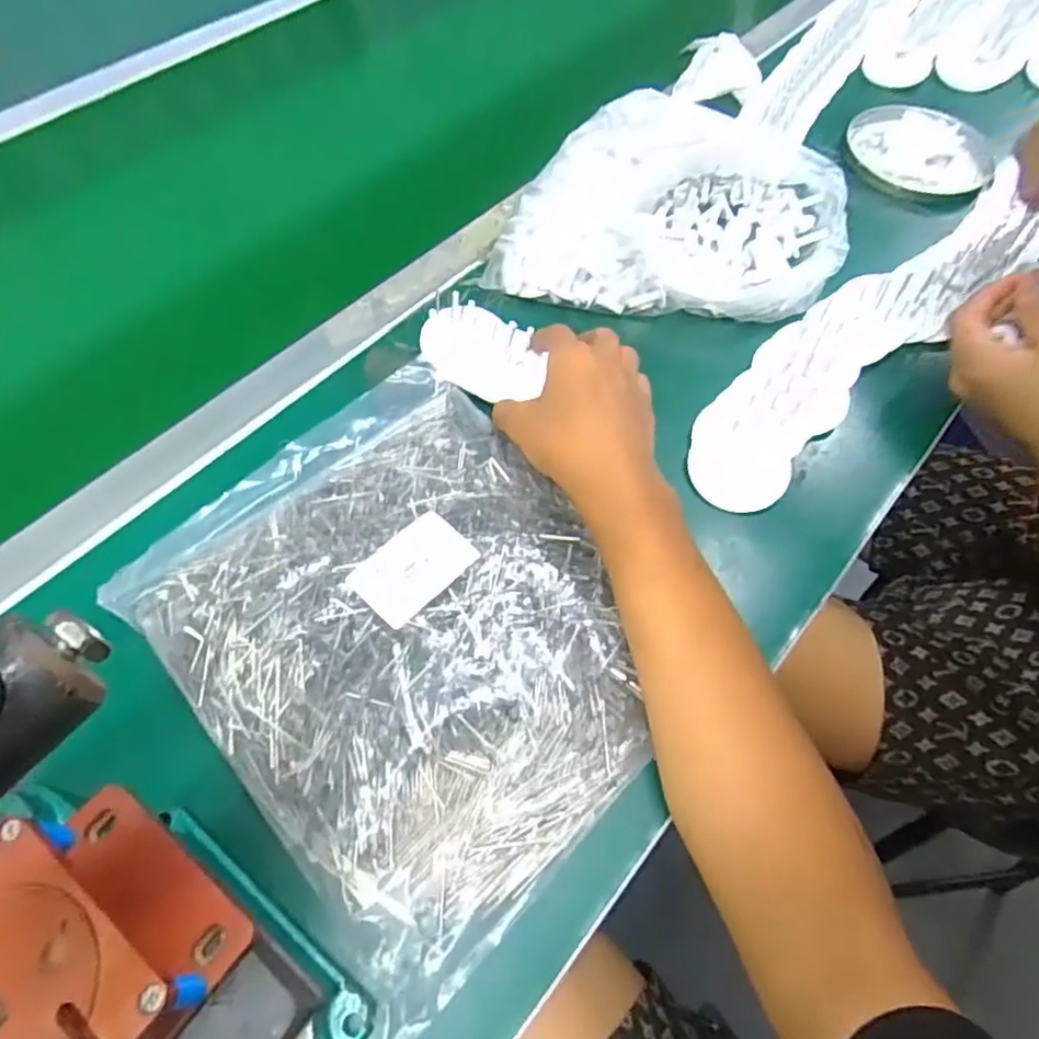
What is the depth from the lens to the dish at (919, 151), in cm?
61.2
